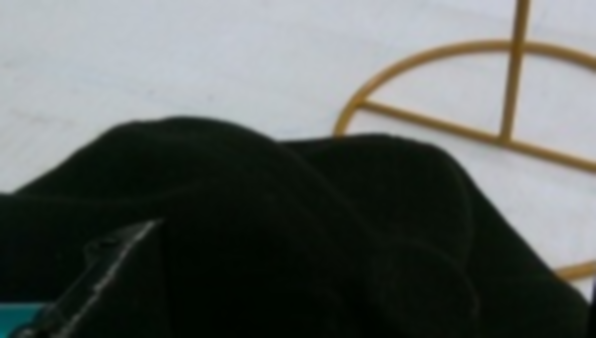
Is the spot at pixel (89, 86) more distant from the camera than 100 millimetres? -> Yes.
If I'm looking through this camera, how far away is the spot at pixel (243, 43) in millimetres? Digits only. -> 364
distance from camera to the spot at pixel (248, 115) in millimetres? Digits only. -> 311
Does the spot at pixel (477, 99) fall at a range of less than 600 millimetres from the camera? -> Yes.
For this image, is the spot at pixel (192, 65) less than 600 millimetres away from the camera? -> Yes.
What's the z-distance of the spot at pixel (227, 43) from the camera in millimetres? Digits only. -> 367
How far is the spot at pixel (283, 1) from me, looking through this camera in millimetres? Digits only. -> 395
